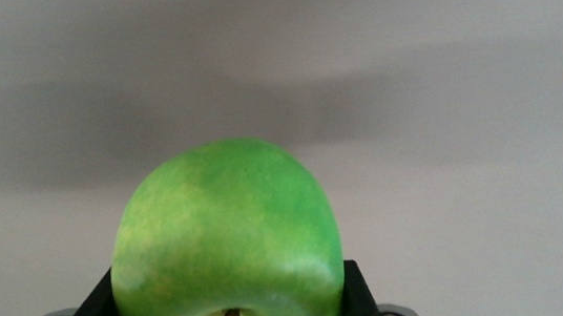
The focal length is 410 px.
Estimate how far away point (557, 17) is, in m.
0.19
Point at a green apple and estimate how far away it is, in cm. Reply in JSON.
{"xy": [228, 262], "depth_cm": 11.3}
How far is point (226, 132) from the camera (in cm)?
24.6
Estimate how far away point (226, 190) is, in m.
0.12
